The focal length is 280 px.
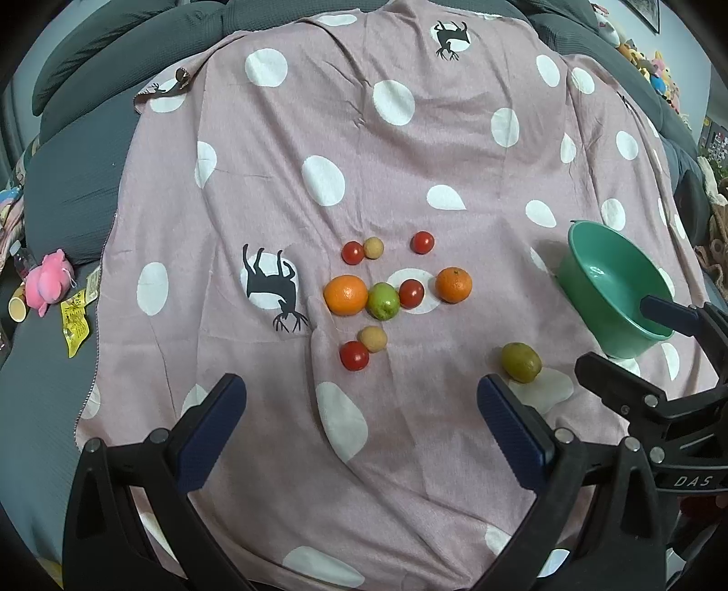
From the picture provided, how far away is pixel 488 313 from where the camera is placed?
11.53 inches

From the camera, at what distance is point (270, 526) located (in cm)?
15.2

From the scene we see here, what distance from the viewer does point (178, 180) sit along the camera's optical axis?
29.3 centimetres

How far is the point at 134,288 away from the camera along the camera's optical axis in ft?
0.920

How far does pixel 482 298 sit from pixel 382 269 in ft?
0.422

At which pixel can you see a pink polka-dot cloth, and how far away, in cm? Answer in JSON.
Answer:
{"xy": [409, 159], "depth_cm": 37.8}

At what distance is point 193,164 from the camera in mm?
291

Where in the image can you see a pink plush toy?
[45,282]

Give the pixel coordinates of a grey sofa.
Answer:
[82, 182]

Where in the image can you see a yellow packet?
(74,322)

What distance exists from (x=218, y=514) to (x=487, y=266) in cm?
40.0

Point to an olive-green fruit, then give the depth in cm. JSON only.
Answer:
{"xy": [521, 361], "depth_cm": 22.2}

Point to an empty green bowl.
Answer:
(610, 291)

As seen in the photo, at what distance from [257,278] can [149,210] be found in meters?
0.206

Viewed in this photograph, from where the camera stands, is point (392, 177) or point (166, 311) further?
point (392, 177)

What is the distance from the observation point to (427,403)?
8.91 inches

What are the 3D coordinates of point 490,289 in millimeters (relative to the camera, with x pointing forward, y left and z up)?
(315, -153, 9)

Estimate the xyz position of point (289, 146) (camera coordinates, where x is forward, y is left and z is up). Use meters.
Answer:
(0.316, 0.097, 0.196)

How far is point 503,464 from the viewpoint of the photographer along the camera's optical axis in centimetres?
16.6

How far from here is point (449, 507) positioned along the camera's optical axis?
15.4 cm

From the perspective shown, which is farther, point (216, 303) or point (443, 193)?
point (443, 193)

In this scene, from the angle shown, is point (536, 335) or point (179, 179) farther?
point (179, 179)

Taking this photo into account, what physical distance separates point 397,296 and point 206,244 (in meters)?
0.233
